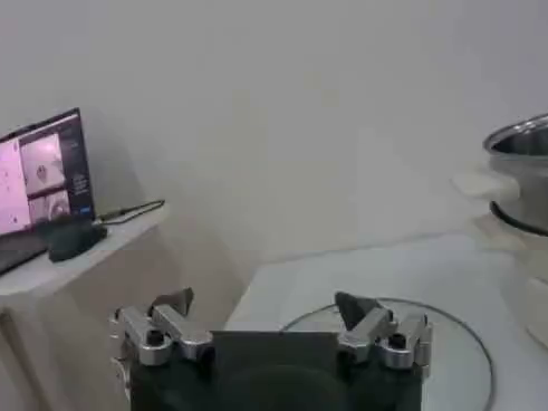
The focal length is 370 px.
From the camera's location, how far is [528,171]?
0.336 m

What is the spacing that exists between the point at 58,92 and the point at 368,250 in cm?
82.7

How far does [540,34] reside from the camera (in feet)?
2.022

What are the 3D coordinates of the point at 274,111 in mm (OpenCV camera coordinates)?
(-1, -195, 766)

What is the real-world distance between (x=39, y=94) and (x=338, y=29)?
2.435 feet

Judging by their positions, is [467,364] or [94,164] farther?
[94,164]

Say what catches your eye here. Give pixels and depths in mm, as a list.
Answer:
- laptop (32, 179): 807 mm
- cover (450, 347): 457 mm

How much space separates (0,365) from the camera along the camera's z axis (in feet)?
2.615

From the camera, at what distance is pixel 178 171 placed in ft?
2.821

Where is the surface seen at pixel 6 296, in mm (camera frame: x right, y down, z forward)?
(-343, 117, 444)

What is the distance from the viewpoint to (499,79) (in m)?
0.651

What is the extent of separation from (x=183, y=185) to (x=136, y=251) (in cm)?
24.0

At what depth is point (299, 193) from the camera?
806mm

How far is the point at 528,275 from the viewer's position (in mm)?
399

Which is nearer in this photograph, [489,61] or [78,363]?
[489,61]

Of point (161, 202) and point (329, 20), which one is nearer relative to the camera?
point (329, 20)

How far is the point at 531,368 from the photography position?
402 mm

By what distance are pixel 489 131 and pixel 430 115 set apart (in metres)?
0.103
